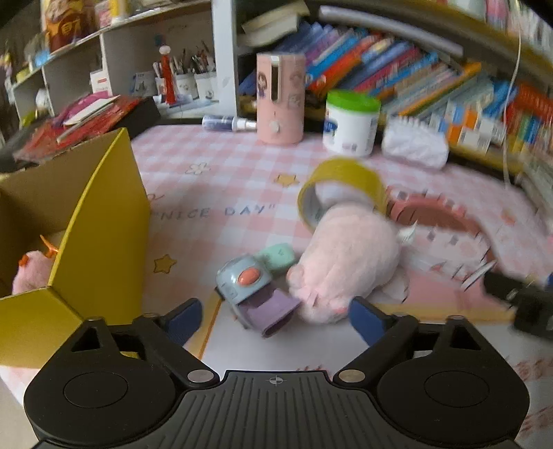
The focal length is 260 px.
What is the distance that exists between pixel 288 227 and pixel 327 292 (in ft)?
0.424

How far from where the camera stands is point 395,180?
37.1 cm

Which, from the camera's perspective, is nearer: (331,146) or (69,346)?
(69,346)

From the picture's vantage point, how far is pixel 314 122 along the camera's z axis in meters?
0.478

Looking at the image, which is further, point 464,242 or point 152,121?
point 152,121

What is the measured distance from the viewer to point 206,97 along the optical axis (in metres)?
0.632

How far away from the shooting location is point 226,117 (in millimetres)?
465

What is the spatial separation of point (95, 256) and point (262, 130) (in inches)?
14.26

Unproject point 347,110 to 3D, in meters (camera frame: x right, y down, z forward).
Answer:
(0.108, -0.198, 0.352)

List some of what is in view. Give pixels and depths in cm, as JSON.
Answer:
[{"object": "yellow tape roll", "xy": [340, 187], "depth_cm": 23.7}, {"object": "pink plush pig", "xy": [349, 263], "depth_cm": 17.4}, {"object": "open yellow cardboard box", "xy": [100, 242], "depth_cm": 15.5}]

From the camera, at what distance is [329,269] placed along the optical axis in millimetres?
175

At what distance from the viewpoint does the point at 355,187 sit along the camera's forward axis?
220 millimetres

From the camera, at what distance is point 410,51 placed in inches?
14.59

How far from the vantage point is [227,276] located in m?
0.184

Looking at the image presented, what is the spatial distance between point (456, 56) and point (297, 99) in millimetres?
390

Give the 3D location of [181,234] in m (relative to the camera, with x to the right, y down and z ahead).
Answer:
(-0.110, -0.005, 0.281)

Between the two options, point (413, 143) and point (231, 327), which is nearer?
point (231, 327)

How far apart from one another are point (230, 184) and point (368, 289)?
24.2cm
